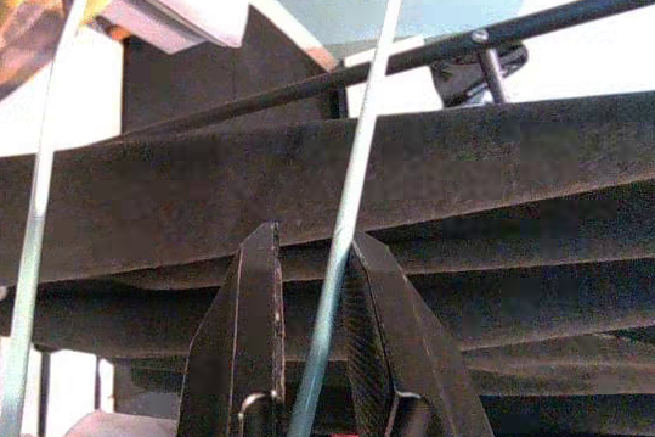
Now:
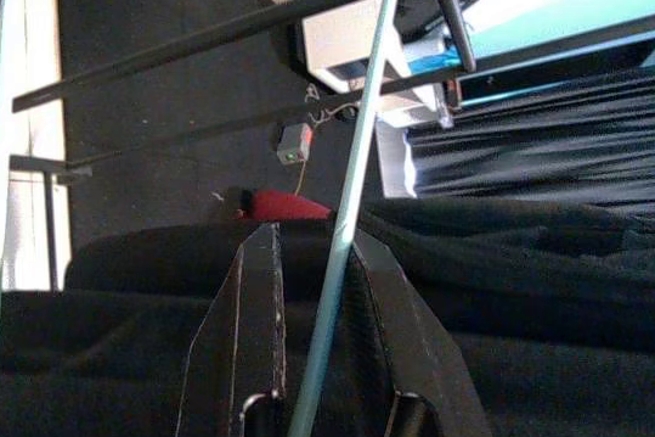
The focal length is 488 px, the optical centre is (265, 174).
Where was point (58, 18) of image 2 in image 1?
[124, 75]
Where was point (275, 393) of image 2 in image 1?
on the gripper
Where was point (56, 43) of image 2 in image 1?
[120, 97]
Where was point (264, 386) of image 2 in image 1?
on the gripper
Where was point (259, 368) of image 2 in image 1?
on the gripper
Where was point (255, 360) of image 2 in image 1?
on the gripper
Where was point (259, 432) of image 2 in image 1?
on the gripper
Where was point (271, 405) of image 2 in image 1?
on the gripper
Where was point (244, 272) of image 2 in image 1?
on the gripper
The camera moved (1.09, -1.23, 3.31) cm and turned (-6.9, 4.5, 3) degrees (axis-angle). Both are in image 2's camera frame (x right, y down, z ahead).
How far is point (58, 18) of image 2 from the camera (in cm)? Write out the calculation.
Match in image 1: (124, 75)
Lens distortion: small
Corrected for the turn = (124, 75) rotated by (6.9, -4.5, -3) degrees = (69, 17)
Shift in x = 69 - 58 = 11 px
Pixels from centre = 69 - 265 = -196 px
Depth = (focal length * move right - pixels from centre * move ahead) / shift = (488 * 1.09 - (-196) * 3.31) / 11 = (531.92 - (-648.76)) / 11 = 1180.68 / 11 = 107.3 cm
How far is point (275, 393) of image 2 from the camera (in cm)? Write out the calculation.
Match in image 1: it moves with the camera, so can't triangulate
Depth by eye ~ 6.6 cm
